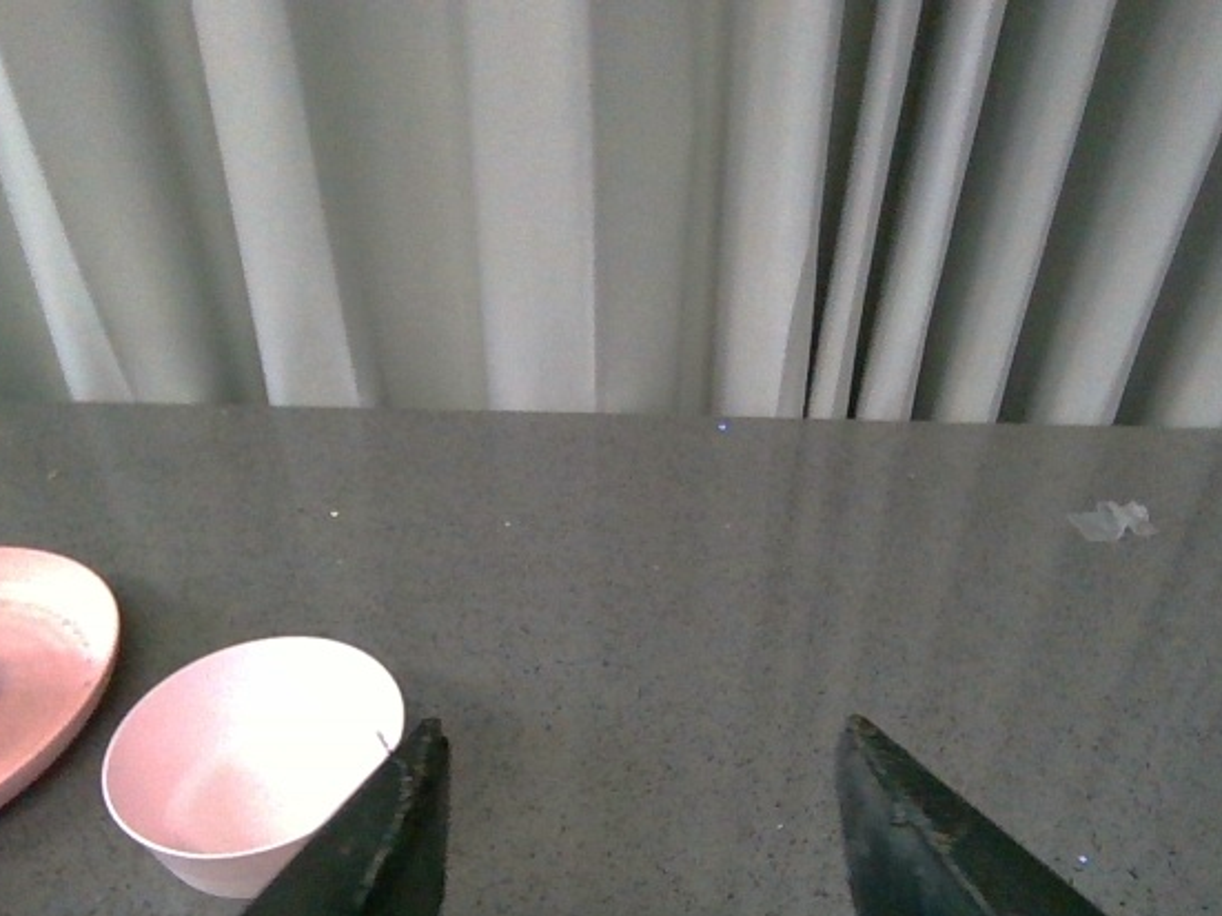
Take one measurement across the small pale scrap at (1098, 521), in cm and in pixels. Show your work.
Actual size ≈ 5.3 cm
Edge pixels: (1070, 521), (1149, 521)
Size in the image = 1149 − 1070 = 79 px
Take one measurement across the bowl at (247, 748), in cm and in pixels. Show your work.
Actual size ≈ 11.7 cm
Edge pixels: (149, 850), (343, 643)
Size in the image = √((343 − 149)² + (850 − 643)²) = 284 px
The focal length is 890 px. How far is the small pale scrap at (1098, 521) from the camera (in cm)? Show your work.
Depth = focal length × actual size / size in the image = 890 × 5.3 / 79 = 59.7 cm
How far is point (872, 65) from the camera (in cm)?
55.5
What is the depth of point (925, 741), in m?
0.419
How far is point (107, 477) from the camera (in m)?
0.652
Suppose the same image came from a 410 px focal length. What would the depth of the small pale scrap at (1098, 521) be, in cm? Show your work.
Depth = focal length × actual size / size in the image = 410 × 5.3 / 79 = 27.5 cm
